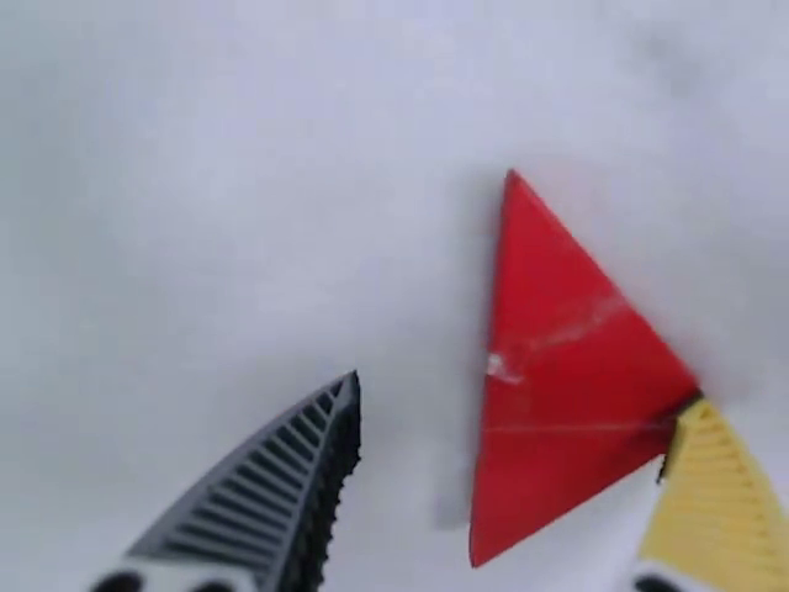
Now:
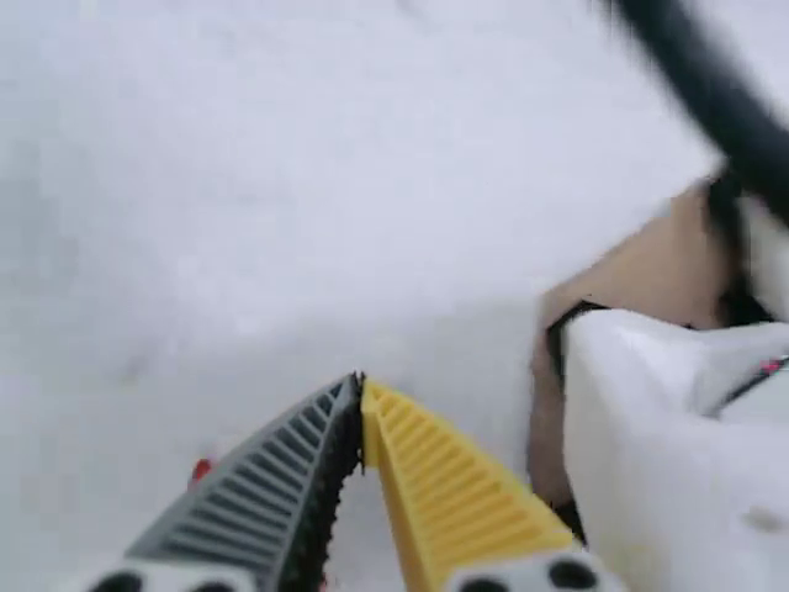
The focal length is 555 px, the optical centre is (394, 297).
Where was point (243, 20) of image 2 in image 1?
out of view
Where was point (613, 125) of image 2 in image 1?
out of view
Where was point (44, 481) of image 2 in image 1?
[411, 266]
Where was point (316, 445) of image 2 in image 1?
on the gripper
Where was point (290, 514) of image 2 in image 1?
on the gripper
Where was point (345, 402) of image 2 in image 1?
on the gripper
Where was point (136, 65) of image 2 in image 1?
out of view
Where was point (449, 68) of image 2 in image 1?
out of view
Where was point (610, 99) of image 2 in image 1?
out of view
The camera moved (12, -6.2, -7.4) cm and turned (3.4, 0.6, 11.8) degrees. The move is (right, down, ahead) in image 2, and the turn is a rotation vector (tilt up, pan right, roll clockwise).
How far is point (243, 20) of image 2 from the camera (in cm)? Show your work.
Same point in image 1: out of view, so can't triangulate
Estimated depth ≈ 12.7 cm
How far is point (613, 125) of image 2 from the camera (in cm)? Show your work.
Same point in image 1: out of view, so can't triangulate
Estimated depth ≈ 13.1 cm
